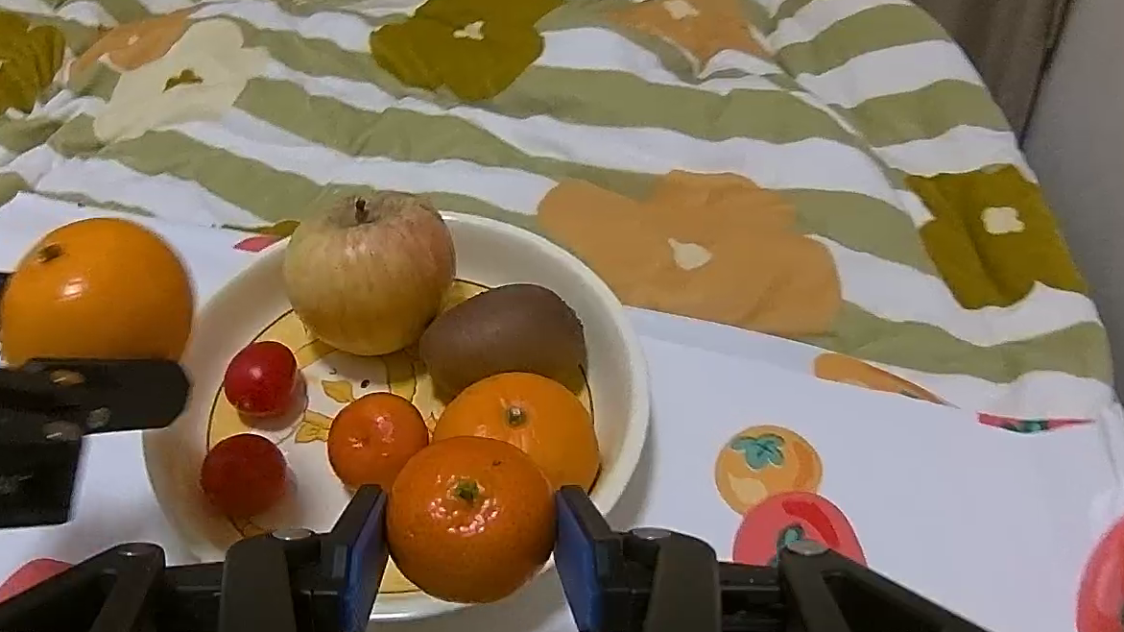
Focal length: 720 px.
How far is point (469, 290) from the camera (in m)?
0.34
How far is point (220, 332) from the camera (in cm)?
31.1
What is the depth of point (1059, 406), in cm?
41.0
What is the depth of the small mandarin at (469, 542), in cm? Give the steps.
Physical size ≈ 3.2 cm
Edge pixels: (467, 603), (474, 436)
Size in the image = √((474 - 467)² + (603 - 436)²) = 167 px
Distance from the camera = focal length · physical size / size in the image = 720 · 3.2 / 167 = 13.8 cm
